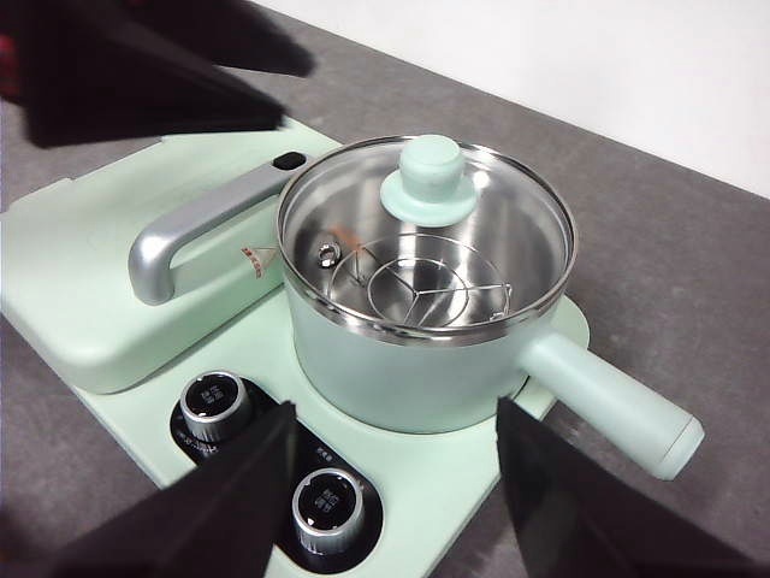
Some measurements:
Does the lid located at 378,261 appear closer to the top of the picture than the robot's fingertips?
Yes.
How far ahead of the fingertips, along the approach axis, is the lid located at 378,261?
21.7 centimeters.
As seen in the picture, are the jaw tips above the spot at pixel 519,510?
Yes.
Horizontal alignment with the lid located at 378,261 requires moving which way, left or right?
Left.
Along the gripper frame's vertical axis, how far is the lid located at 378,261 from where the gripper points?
3.6 centimeters down.
